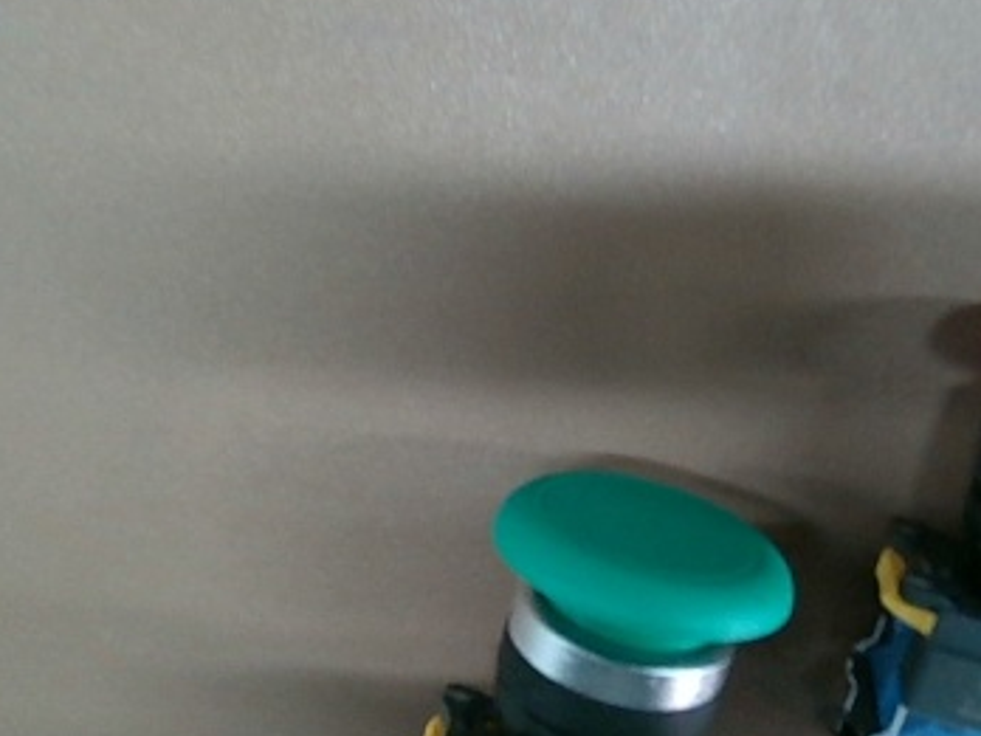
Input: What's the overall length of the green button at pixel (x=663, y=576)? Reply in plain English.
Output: The overall length of the green button at pixel (x=663, y=576) works out to 1.6 in.
